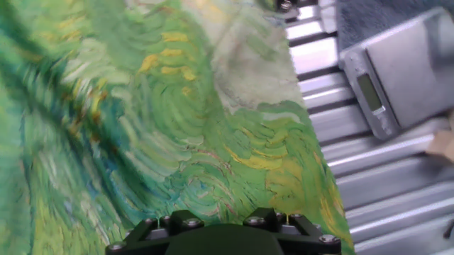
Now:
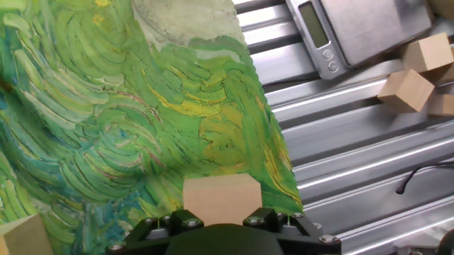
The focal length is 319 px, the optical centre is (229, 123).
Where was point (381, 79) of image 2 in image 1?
[429, 136]
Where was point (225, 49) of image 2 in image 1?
[288, 112]
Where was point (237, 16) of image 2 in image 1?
[298, 84]
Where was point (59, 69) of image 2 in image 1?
[154, 132]
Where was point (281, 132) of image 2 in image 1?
[336, 183]
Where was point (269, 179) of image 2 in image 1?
[324, 224]
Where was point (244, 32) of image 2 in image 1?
[305, 97]
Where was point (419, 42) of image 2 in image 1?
out of view
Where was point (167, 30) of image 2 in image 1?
[240, 97]
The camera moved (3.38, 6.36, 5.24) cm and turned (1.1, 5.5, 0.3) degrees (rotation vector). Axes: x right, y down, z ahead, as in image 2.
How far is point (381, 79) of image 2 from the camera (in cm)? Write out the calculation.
In image 1: (429, 136)
Lens distortion: small
Without the rotation = (429, 136) rotated by (-1.1, -5.5, -0.3) degrees = (389, 140)
Shift in y = 140 - 79 = 61 px
Pixels from centre = 140 - 123 = 17 px
Depth = (focal length · move down - pixels from centre · move ahead) / shift = (319 · 6.36 - 17 · 5.24) / 61 = (2028.84 - 89.08) / 61 = 1939.76 / 61 = 31.8 cm
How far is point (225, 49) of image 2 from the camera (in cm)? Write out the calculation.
In image 1: (288, 112)
Lens distortion: small
Without the rotation = (288, 112) rotated by (-1.1, -5.5, -0.3) degrees = (257, 118)
Shift in y = 118 - 49 = 69 px
Pixels from centre = 118 - 123 = -5 px
Depth = (focal length · move down - pixels from centre · move ahead) / shift = (319 · 6.36 - (-5) · 5.24) / 69 = (2028.84 - (-26.2)) / 69 = 2055.04 / 69 = 29.8 cm
